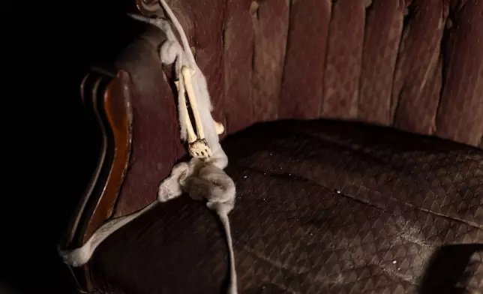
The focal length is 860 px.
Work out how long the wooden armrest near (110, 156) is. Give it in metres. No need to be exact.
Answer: 0.3 meters
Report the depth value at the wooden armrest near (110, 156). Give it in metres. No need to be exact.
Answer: 1.3 meters
